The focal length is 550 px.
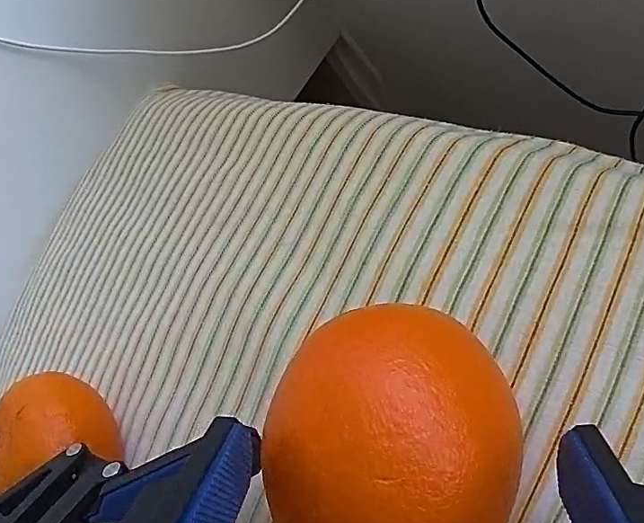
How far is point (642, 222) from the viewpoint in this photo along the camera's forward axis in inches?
5.81

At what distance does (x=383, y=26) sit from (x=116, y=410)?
33.8 cm

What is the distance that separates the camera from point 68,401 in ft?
0.67

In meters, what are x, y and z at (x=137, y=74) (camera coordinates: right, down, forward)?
(-0.133, -0.132, 0.361)

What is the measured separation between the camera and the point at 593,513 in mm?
82

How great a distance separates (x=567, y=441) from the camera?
0.10 meters

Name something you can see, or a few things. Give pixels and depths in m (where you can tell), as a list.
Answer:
- big orange (394, 454): 0.102 m
- white cable (35, 46)

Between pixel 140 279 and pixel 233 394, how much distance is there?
3.68 inches

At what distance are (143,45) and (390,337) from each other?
1.073 ft

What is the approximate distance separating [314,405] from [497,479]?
0.04 meters

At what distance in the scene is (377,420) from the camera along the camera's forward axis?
10.5 cm

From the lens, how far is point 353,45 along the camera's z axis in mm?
462

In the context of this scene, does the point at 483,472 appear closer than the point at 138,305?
Yes

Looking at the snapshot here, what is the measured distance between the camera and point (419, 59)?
1.375 ft

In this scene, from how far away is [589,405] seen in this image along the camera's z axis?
135 millimetres

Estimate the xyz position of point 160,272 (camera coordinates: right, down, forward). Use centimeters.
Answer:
(-7.8, 0.5, 25.9)

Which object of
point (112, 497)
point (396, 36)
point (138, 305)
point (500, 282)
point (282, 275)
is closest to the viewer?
point (112, 497)

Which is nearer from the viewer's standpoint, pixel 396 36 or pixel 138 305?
pixel 138 305
